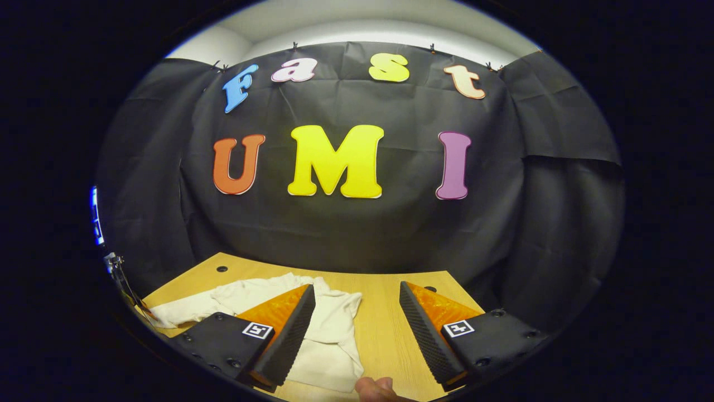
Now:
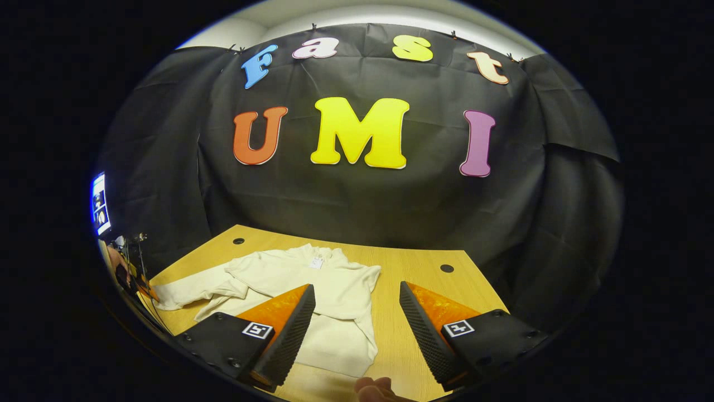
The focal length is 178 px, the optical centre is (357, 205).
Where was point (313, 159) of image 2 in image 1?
[290, 191]
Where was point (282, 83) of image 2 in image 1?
[260, 108]
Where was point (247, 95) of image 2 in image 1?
[226, 120]
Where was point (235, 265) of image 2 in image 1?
[220, 292]
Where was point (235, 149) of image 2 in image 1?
[215, 177]
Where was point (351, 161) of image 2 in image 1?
[327, 192]
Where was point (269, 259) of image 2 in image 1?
[252, 287]
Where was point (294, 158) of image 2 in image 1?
[272, 189]
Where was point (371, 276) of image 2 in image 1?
[352, 302]
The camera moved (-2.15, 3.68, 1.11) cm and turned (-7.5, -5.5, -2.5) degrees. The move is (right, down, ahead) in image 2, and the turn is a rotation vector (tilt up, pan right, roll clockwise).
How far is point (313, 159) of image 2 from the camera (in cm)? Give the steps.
Match in image 1: (290, 191)
Lens distortion: too large to triangulate
Estimated depth ≈ 66.5 cm
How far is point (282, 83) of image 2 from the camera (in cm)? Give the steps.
Match in image 1: (260, 108)
Lens distortion: too large to triangulate
Estimated depth ≈ 57.0 cm
